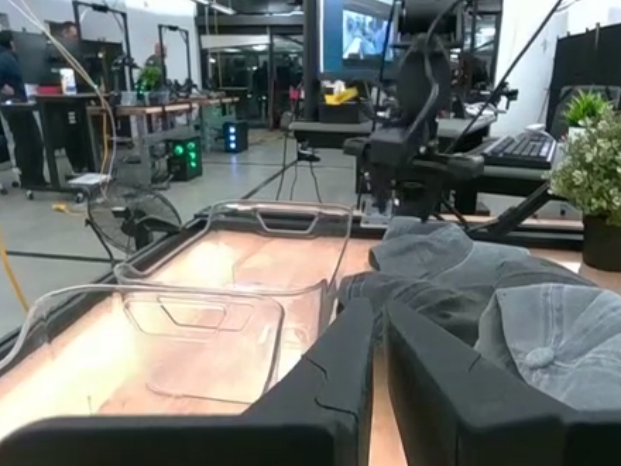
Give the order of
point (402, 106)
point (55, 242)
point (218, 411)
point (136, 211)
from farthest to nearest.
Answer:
1. point (55, 242)
2. point (136, 211)
3. point (402, 106)
4. point (218, 411)

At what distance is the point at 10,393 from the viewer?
391mm

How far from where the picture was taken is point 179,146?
5.301 meters

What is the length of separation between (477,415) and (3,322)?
8.989ft

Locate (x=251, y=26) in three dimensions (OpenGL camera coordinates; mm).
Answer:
(-670, 2381, -5270)

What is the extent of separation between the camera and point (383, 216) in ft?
2.646

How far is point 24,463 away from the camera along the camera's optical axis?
0.037 m

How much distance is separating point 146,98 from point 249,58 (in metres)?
1.267

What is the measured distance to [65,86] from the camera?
441.5 centimetres

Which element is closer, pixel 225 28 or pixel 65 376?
pixel 65 376

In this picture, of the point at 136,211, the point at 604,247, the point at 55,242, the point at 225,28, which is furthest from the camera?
the point at 225,28

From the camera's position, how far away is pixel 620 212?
54.9cm

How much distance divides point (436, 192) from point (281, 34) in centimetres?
518.6

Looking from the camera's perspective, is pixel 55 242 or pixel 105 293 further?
pixel 55 242

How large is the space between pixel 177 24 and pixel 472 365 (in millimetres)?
6032

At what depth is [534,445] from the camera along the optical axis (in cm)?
4.1

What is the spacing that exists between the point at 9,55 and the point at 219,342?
4780 mm

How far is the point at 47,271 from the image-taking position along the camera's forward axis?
2.911 metres

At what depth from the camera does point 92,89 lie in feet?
14.555

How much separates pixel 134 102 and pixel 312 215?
4.756 metres

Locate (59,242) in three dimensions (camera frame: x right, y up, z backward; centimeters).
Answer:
(-182.0, -6.7, -338.2)

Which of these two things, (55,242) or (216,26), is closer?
(55,242)

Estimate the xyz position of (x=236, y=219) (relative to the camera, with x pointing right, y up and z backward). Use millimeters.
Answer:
(-132, 24, -829)
